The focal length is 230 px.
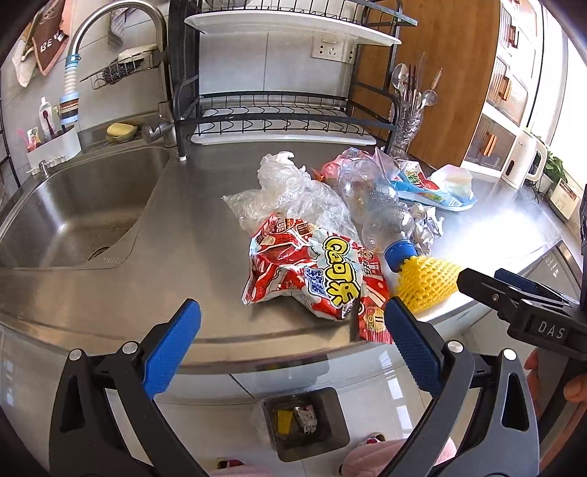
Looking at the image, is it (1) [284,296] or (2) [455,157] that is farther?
(2) [455,157]

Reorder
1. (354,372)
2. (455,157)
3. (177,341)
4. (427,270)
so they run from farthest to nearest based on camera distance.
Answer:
(354,372)
(455,157)
(427,270)
(177,341)

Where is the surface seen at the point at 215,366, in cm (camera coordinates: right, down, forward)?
(-5.9, 9.7, 14.1)

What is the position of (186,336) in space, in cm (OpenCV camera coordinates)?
(-4.9, 4.6, 8.8)

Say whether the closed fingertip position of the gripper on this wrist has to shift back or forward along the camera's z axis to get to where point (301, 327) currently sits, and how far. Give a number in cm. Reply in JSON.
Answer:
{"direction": "forward", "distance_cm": 3.6}

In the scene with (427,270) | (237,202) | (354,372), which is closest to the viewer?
(427,270)

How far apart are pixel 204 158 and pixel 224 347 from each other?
0.306 metres

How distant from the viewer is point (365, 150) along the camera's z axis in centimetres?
41.9

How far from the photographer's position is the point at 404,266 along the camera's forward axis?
0.173 m

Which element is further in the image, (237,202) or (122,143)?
(122,143)

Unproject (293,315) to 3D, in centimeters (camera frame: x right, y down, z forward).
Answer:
(-0.1, 6.3, 17.3)

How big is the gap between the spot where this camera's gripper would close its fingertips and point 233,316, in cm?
6.5

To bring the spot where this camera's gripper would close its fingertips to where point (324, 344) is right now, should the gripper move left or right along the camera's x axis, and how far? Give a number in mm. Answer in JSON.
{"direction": "right", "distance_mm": 23}

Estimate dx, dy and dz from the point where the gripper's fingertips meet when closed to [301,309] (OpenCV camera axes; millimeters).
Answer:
(6, 24, 46)

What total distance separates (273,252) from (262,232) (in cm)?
3.0

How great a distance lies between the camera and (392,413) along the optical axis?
667 mm

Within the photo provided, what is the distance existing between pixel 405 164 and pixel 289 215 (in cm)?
26.2

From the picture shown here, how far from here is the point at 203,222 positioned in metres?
0.237

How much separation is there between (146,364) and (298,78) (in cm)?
63.0

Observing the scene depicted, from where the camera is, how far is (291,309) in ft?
0.576

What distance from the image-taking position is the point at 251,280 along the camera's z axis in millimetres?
163

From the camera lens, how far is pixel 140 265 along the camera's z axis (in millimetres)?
185

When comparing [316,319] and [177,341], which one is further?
[316,319]

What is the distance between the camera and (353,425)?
0.639m

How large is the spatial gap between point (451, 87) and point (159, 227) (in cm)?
57.5

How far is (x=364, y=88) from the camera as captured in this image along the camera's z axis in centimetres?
46.0

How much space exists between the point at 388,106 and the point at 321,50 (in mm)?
228
